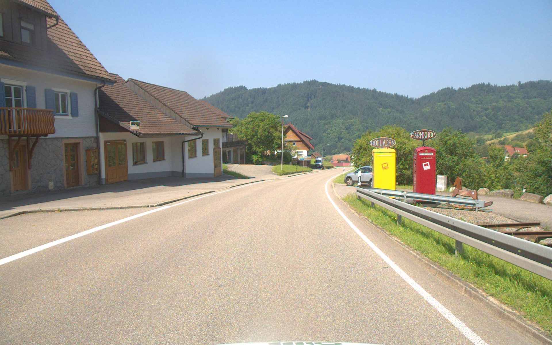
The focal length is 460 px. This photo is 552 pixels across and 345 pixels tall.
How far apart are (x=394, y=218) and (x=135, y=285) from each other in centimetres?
754

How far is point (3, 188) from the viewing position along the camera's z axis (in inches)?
786

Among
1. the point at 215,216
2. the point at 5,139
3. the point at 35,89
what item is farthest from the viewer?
the point at 35,89

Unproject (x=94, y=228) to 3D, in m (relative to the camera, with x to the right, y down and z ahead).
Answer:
(-4.60, 1.37, 11.45)

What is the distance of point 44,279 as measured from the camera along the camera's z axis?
629cm

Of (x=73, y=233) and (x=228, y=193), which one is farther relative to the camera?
(x=228, y=193)

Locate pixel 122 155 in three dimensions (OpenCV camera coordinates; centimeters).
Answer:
(-1043, -86, 3063)

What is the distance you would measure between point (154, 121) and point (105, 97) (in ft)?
12.4

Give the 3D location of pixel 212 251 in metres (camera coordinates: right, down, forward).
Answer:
(-1.25, 1.43, 8.56)

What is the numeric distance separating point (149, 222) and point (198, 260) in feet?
17.1

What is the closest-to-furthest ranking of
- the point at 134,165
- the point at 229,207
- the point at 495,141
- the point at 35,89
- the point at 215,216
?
1. the point at 215,216
2. the point at 229,207
3. the point at 35,89
4. the point at 134,165
5. the point at 495,141

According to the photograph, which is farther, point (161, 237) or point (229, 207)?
point (229, 207)

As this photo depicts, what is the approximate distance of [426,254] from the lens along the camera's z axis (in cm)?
794

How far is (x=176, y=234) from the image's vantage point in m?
10.5

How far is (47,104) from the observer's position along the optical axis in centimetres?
2301

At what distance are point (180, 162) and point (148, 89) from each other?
668 centimetres

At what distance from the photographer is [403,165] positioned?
47.2m

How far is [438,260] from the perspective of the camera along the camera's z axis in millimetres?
7358

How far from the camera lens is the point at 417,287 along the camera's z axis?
6.22 m

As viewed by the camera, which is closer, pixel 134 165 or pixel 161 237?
pixel 161 237

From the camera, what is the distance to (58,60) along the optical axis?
23639 millimetres

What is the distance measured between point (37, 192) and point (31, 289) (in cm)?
1849

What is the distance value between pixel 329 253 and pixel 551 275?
14.0 feet
